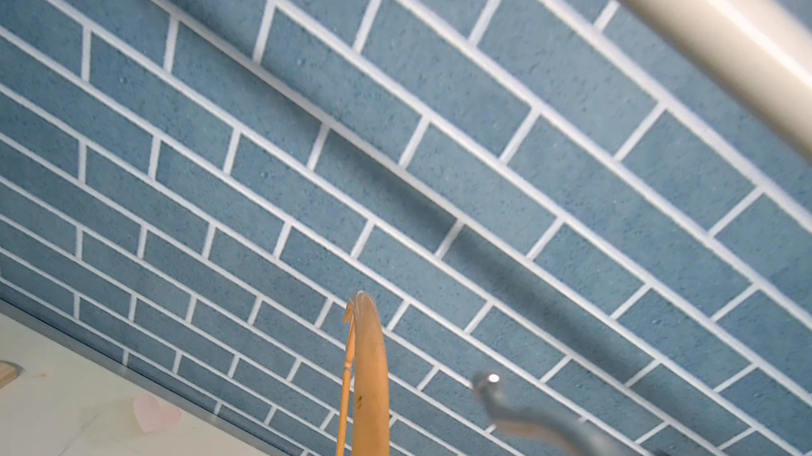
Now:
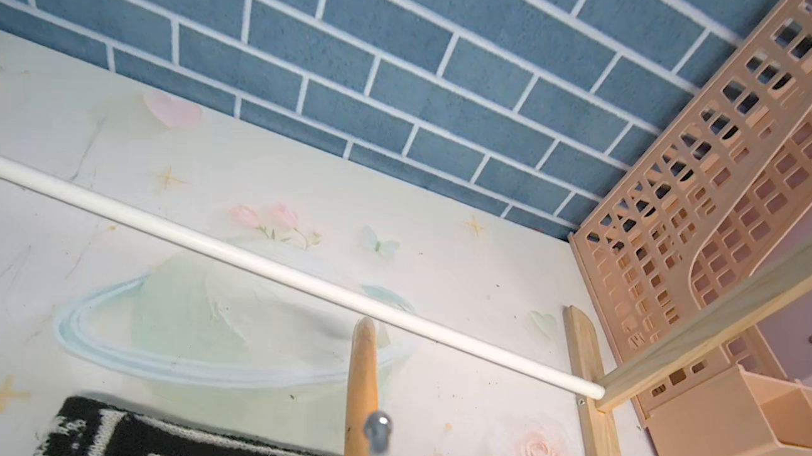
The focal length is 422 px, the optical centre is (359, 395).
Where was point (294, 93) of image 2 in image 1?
[264, 412]
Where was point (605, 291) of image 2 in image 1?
out of view
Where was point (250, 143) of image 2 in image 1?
[211, 449]
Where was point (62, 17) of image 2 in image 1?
[97, 330]
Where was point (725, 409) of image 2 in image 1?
out of view
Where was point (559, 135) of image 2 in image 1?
out of view
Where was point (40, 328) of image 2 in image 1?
out of view
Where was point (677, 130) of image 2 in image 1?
out of view
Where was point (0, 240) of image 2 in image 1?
out of view
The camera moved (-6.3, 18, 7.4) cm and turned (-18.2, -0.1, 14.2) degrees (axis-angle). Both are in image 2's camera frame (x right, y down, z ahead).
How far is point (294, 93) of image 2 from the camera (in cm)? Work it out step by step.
Match in image 1: (264, 412)
Lens distortion: small, but non-square pixels can throw off triangulation
Depth by eye ≈ 44.2 cm
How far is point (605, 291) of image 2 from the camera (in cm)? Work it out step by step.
Match in image 1: out of view, so can't triangulate
Depth by eye ≈ 50.5 cm
